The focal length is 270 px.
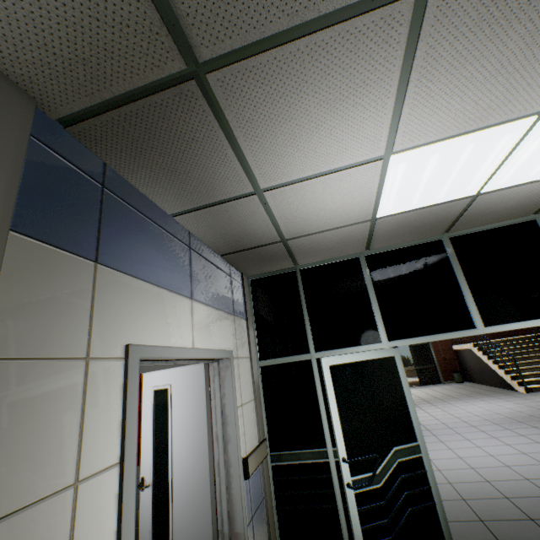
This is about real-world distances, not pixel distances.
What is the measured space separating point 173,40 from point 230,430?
9.66 ft

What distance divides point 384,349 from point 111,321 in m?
2.98

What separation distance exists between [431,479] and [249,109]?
3.87m

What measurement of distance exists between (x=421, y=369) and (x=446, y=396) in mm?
4263

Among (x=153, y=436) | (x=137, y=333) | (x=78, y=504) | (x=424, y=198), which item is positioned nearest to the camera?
(x=78, y=504)

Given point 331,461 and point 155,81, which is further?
point 331,461

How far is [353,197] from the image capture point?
96.3 inches

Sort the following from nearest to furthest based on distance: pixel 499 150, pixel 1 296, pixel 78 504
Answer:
1. pixel 1 296
2. pixel 78 504
3. pixel 499 150

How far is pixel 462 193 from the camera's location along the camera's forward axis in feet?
8.70

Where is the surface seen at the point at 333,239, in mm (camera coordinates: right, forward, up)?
(767, 3250, 371)

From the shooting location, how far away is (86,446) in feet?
3.95

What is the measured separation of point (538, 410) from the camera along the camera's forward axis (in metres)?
6.96

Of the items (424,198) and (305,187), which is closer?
(305,187)

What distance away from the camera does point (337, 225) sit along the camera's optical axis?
293cm

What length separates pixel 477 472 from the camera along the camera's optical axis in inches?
166

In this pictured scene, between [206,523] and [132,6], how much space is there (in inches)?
139

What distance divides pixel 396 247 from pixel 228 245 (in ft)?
7.50

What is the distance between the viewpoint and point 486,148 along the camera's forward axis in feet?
6.75

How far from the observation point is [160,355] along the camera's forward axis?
1.77 m

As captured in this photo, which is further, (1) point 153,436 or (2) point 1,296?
(1) point 153,436

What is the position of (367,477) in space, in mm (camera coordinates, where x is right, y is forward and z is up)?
(1002, 2775, -2129)

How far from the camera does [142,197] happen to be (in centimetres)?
200

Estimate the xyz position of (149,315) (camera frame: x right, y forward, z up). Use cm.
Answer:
(-80, 180, -30)
